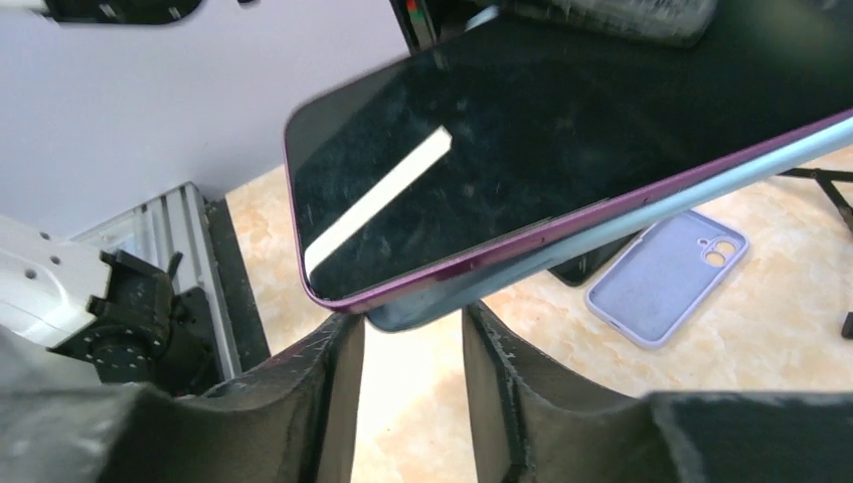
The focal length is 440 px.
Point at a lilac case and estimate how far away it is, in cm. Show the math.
Location: (669, 276)
Endpoints: (633, 241), (700, 302)
Apparent span = sqrt((700 - 633)^2 + (302 - 241)^2) = 91 px
Physical span: about 8.0 cm
Depth = focal length * physical span / apparent span = 440 * 8.0 / 91 = 38.7 cm
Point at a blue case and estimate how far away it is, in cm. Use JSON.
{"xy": [433, 307], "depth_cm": 11.0}
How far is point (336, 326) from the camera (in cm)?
11.1
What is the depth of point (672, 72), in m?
0.102
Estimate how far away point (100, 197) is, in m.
0.594
